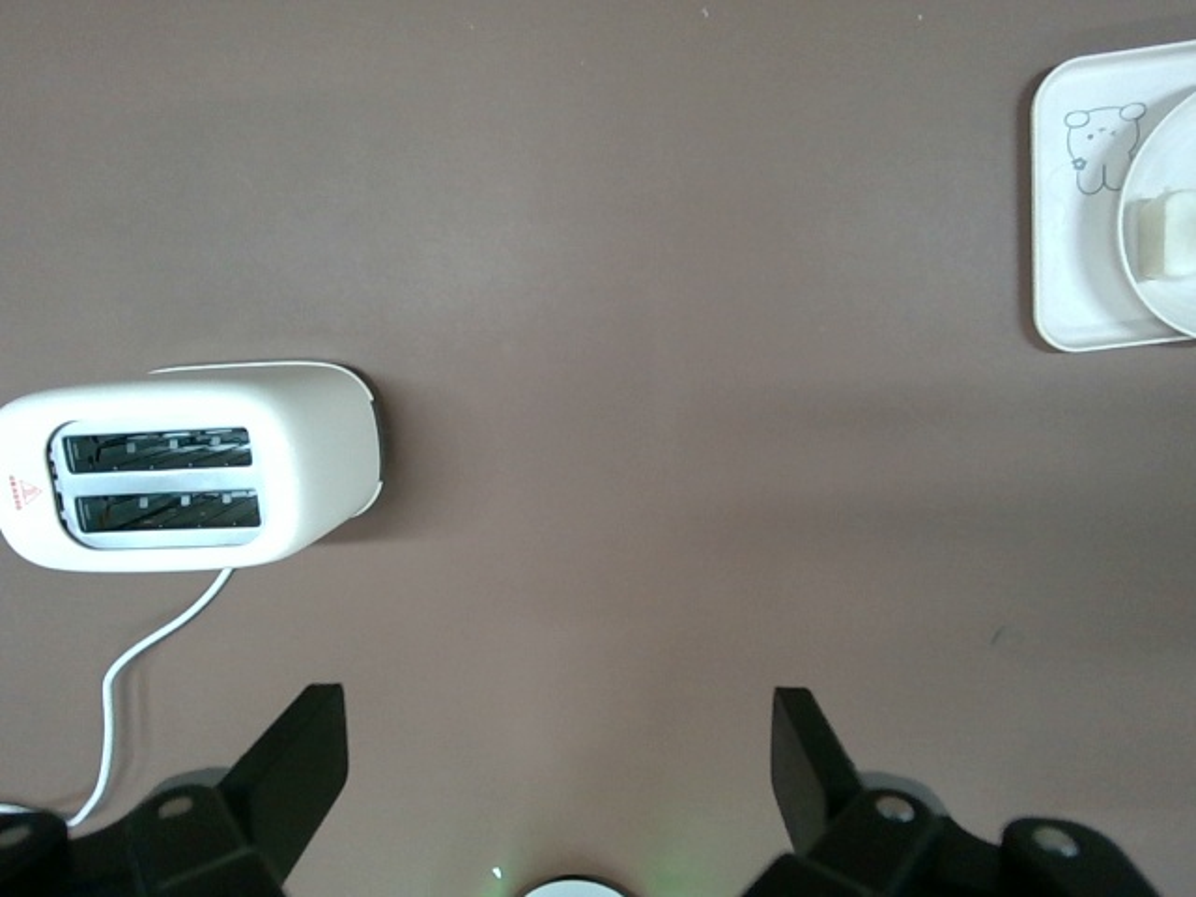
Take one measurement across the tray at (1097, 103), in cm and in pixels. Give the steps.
Physical span ≈ 22.2 cm
Edge pixels: (1113, 53), (1113, 346)
Apparent span = 346 - 53 = 293 px
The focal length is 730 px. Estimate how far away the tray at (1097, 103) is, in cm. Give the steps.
Depth = focal length · physical span / apparent span = 730 · 22.2 / 293 = 55.3 cm
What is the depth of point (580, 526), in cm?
63.8
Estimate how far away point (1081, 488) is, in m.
0.611
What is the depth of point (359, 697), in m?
0.680
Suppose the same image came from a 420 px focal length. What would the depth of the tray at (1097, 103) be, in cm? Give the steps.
Depth = focal length · physical span / apparent span = 420 · 22.2 / 293 = 31.8 cm
